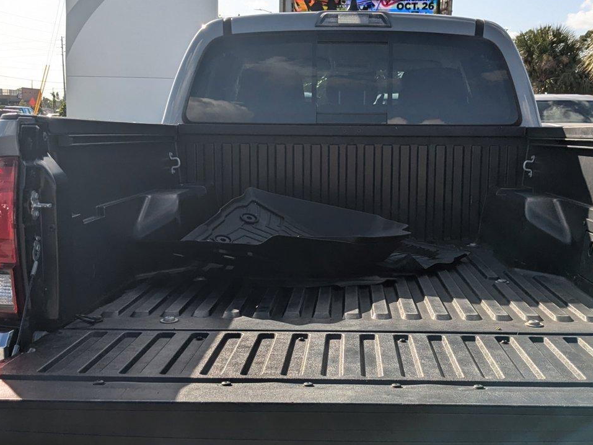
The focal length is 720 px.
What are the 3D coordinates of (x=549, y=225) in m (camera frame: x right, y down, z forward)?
(1.15, 0.01, 3.22)

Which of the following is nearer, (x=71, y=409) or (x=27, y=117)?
(x=71, y=409)

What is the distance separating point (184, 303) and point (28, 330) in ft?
2.09

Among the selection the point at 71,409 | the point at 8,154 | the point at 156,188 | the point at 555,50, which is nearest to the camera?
the point at 71,409

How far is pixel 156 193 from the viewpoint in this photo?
11.1ft

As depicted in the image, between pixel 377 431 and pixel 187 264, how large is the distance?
1.77m

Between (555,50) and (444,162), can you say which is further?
(555,50)

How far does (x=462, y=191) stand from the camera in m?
3.82

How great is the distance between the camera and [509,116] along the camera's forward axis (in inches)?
155

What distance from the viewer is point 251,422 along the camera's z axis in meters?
1.92

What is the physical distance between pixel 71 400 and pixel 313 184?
2109mm

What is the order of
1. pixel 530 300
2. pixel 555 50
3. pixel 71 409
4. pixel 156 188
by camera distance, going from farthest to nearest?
pixel 555 50 → pixel 156 188 → pixel 530 300 → pixel 71 409

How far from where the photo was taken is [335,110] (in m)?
4.05

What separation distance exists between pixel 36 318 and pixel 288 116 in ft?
6.52

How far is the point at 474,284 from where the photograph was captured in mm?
3123

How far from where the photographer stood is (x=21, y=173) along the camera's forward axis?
2360 millimetres

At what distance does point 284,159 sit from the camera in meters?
3.87

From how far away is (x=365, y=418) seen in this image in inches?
74.4

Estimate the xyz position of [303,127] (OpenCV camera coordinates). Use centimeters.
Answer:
(4, -50, 387)

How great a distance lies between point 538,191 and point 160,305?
191cm

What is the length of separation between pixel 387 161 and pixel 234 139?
0.82m

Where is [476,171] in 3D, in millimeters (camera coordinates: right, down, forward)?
(955, -268, 3798)

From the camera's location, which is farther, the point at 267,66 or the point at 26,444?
the point at 267,66
